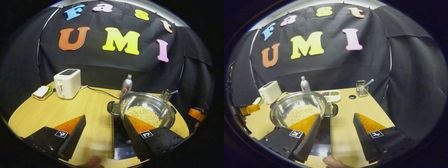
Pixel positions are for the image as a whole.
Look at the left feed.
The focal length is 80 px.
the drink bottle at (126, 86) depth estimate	0.460 metres
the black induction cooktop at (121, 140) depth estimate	0.182 metres
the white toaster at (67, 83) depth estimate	0.343 metres
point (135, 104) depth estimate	0.342 metres
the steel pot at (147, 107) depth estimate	0.338 metres
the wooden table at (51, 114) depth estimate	0.245 metres
